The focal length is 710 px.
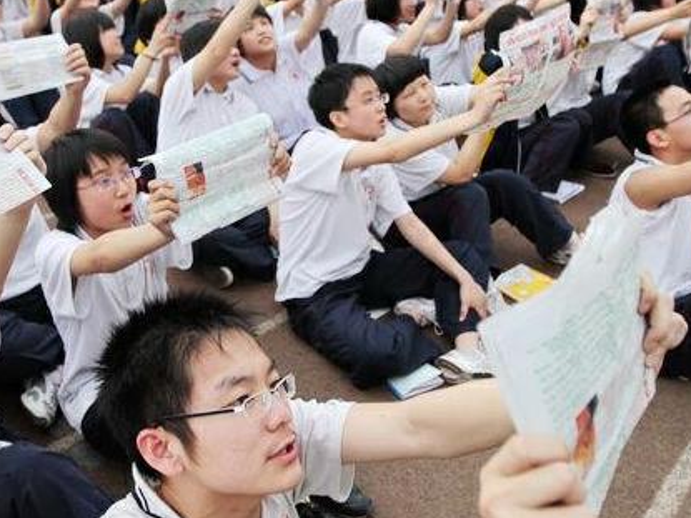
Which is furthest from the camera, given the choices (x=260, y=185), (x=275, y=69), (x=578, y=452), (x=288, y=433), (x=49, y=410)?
(x=275, y=69)

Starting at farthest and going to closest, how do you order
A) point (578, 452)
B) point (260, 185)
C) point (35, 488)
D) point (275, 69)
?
1. point (275, 69)
2. point (260, 185)
3. point (35, 488)
4. point (578, 452)

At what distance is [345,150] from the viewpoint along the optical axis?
3.06 meters

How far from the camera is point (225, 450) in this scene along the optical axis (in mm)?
1371

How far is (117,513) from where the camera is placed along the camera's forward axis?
4.55 feet

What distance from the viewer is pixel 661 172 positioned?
2.83 metres

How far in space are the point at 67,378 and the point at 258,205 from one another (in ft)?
3.56

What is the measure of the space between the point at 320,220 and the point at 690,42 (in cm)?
353

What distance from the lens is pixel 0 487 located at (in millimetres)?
1937

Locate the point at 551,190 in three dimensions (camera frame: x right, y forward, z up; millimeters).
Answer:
(1463, 5221, 503)

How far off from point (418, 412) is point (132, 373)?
618mm

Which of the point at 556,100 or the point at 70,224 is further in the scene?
the point at 556,100

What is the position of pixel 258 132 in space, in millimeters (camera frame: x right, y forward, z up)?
(-316, 2492, 457)

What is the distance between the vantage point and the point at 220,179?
2.35 meters

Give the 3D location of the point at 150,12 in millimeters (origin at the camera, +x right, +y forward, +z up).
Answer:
(-1418, 4899, 1790)

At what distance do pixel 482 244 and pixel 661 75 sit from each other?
108 inches

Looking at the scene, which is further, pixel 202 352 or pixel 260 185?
pixel 260 185

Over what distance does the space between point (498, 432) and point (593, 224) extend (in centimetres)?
59

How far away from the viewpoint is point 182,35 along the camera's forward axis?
454cm

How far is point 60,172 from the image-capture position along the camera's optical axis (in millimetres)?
2525

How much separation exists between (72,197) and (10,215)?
0.72 metres

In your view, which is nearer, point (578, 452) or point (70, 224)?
point (578, 452)

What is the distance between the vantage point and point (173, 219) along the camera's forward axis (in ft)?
7.22
